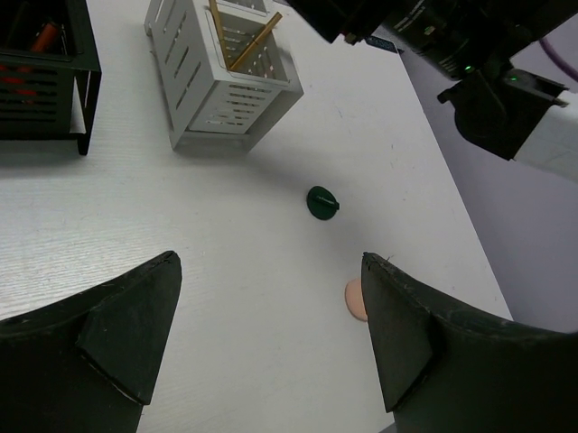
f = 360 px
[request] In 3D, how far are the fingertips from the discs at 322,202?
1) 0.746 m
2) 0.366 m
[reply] 2) 0.366 m
